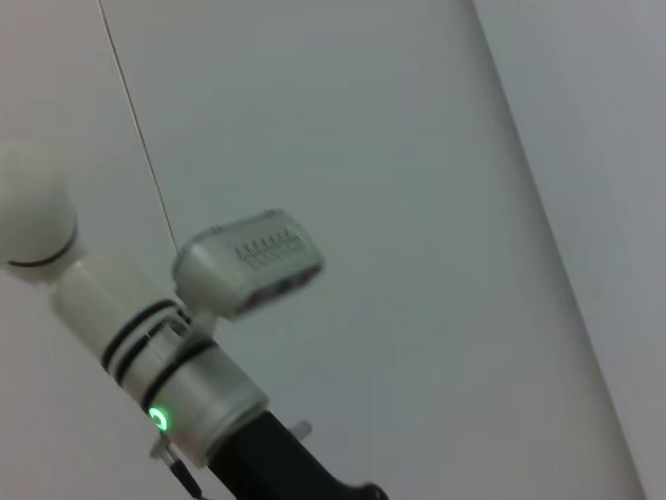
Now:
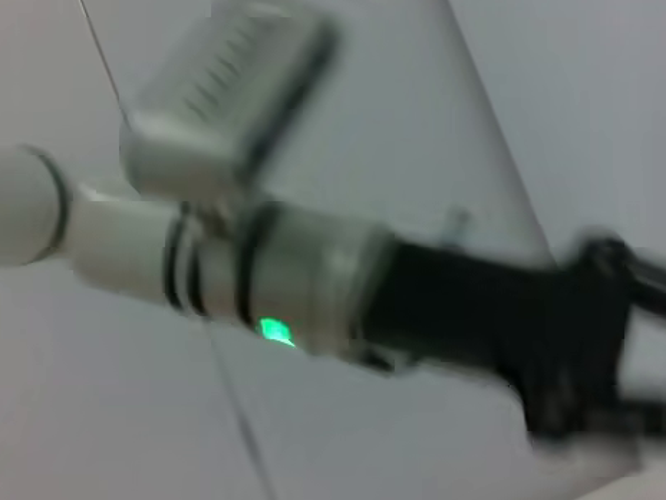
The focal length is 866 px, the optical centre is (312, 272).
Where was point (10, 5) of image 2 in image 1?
[14, 17]
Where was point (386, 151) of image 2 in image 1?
[393, 185]
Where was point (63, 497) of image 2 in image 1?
out of view
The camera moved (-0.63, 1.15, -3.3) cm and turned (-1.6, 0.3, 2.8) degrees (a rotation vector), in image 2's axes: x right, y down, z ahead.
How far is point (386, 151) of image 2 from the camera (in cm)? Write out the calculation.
Same point in image 1: (393, 185)
Lens distortion: small
Corrected for the turn = (393, 185) rotated by (1.6, -0.3, -2.8) degrees = (384, 157)
Disparity in y = 157 - 151 = 6 px, too small to triangulate
Depth: about 99.1 cm
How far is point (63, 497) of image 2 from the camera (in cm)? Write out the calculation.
Same point in image 1: out of view, so can't triangulate
Depth: about 89.0 cm
